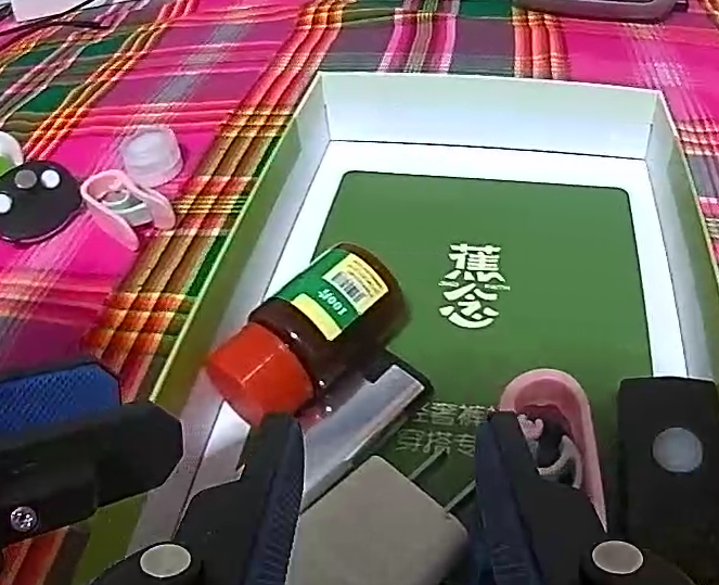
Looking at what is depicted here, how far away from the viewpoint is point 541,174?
26.6cm

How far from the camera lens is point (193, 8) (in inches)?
18.69

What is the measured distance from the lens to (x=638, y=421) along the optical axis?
154 mm

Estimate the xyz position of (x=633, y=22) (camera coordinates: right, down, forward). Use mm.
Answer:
(178, -175, 382)

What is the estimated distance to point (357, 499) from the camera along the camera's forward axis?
153mm

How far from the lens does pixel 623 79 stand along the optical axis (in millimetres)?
325

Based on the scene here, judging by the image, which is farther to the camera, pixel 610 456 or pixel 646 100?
pixel 646 100

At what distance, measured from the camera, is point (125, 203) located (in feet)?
0.888

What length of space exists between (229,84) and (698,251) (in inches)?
10.86

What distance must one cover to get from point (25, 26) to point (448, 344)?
53.4cm

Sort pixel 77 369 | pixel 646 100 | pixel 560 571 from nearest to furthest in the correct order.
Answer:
pixel 560 571 → pixel 77 369 → pixel 646 100

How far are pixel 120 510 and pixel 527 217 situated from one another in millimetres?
177

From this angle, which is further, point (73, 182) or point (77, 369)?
point (73, 182)

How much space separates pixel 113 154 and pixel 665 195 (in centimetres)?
26.4

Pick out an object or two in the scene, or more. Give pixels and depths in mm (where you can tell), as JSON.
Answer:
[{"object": "grey block", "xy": [377, 551], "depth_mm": 143}, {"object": "black bar", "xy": [676, 470], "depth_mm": 142}, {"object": "black disc", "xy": [30, 204], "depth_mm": 277}, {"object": "red-capped bottle", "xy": [318, 323], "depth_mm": 182}, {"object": "box", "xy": [670, 144], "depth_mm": 227}, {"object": "clear jar", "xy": [152, 157]}]

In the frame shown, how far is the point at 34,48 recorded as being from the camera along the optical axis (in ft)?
1.561

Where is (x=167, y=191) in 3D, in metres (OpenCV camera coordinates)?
(-0.088, -0.045, 0.294)

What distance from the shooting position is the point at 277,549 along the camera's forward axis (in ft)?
0.295
